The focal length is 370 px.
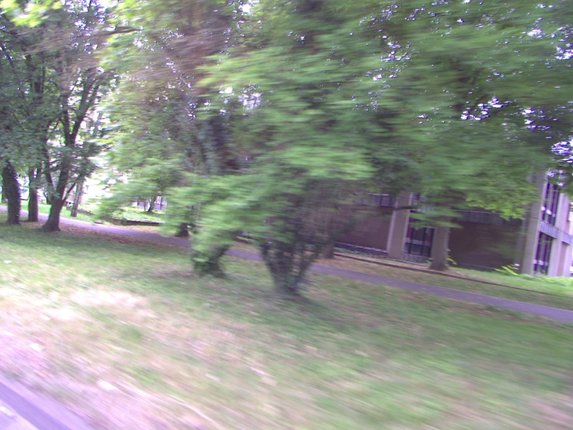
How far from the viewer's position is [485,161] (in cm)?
461

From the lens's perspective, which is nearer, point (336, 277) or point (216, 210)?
point (216, 210)

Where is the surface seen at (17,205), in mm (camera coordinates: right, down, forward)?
(-11407, -413, 14998)

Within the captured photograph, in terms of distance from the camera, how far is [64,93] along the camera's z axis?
15.4 feet

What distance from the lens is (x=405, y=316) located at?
7.65 meters

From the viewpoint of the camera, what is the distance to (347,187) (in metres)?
4.38

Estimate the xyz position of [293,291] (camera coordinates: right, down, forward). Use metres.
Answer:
(0.14, 1.47, 7.44)

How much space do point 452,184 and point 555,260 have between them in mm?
26950

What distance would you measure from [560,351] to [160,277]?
7.51 m

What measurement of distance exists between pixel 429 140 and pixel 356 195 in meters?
0.93

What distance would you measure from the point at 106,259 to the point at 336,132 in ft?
24.6

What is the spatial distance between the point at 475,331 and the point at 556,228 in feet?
75.3

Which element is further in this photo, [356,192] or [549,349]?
[549,349]

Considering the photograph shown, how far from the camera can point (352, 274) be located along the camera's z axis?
43.1 ft

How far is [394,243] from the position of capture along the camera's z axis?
21.2 meters

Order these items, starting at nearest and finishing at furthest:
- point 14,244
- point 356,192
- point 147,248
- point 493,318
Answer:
point 356,192 → point 493,318 → point 14,244 → point 147,248

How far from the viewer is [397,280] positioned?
13.1m

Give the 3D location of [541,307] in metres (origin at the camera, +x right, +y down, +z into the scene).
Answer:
(7.36, 2.58, 11.26)

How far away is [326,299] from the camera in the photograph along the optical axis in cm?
847

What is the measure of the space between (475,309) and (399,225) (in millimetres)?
12003

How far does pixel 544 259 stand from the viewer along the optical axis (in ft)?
82.6

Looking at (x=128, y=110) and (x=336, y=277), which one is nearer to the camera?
(x=128, y=110)

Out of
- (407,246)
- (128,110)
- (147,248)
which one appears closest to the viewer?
(128,110)
